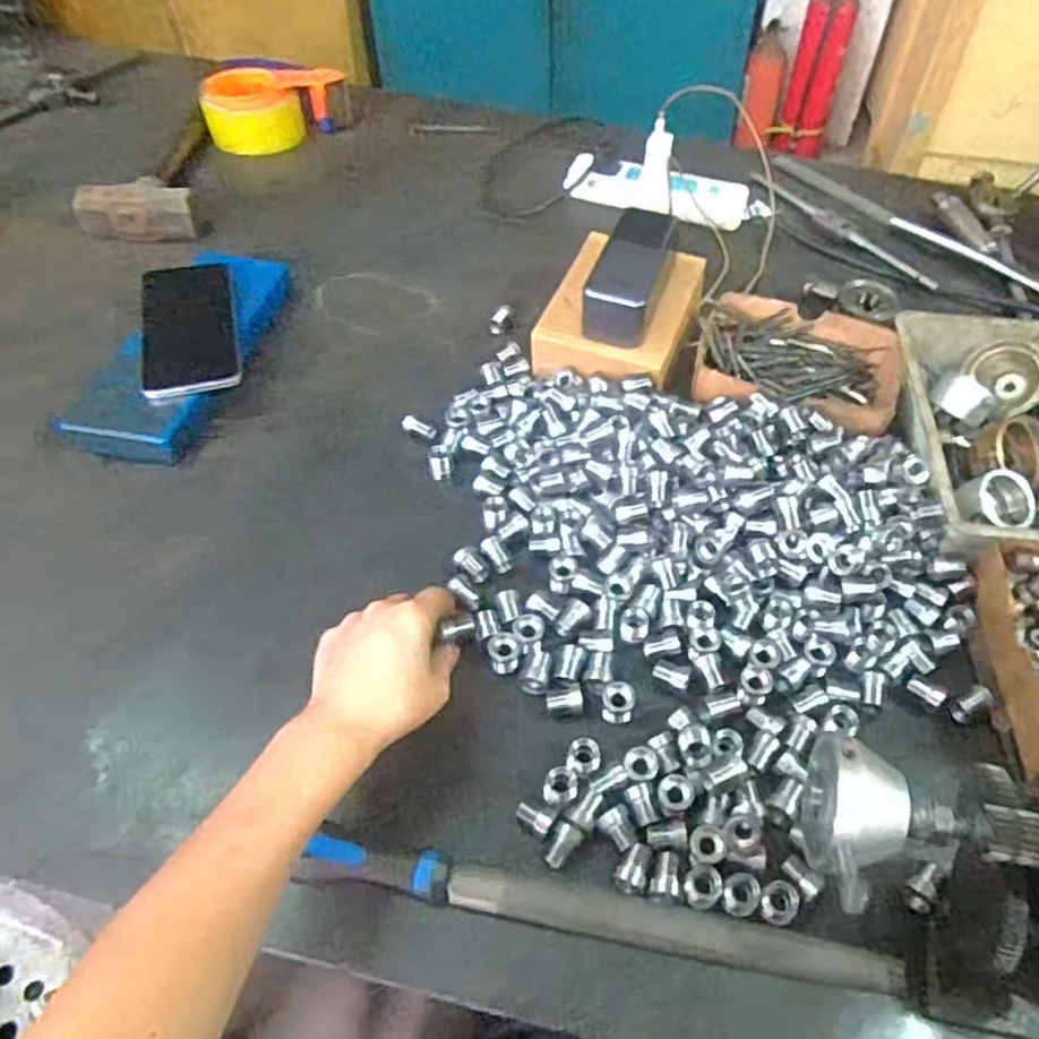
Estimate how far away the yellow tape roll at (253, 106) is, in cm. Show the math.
Edges: (201, 112), (304, 112)
Actual size across the line of sight ≈ 12.5 cm
Size in the image = 304 - 201 = 103 px
Focal length ≈ 750 px
Depth = focal length · actual size / size in the image = 750 · 12.5 / 103 = 91.0 cm
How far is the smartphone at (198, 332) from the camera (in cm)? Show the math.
Edges: (191, 265), (191, 395)
Actual size across the line of sight ≈ 11.5 cm
Size in the image = 395 - 265 = 130 px
Depth = focal length · actual size / size in the image = 750 · 11.5 / 130 = 66.3 cm
